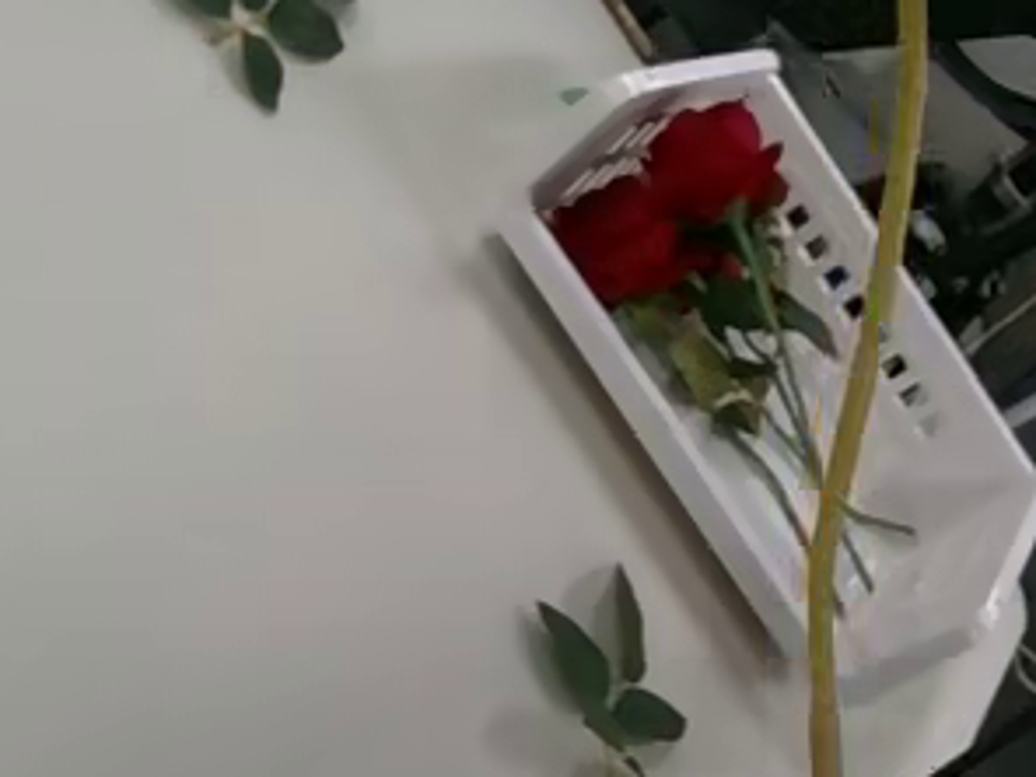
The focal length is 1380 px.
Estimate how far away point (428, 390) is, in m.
0.683
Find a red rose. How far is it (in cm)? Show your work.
Location: (698, 166)
Edges: (648, 177), (779, 151)
Apparent size = √((779 − 648)² + (177 − 151)²) = 134 px
Actual size ≈ 7.7 cm
Depth = focal length × actual size / apparent size = 1380 × 7.7 / 134 = 79.3 cm
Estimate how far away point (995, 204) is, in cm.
133.7
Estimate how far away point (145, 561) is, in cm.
50.6
